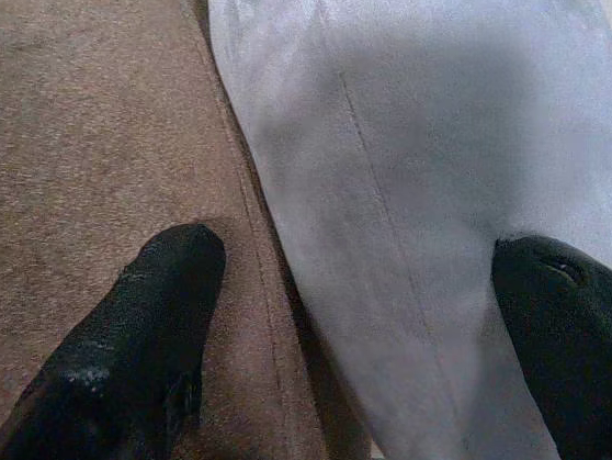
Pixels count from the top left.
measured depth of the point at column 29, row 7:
5 inches.
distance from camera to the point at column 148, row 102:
5 inches.
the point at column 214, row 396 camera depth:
4 inches.
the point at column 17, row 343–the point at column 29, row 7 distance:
4 inches.
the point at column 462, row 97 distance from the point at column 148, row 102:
4 inches.
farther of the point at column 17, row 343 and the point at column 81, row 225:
The point at column 81, row 225.
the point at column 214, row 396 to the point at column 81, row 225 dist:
2 inches.
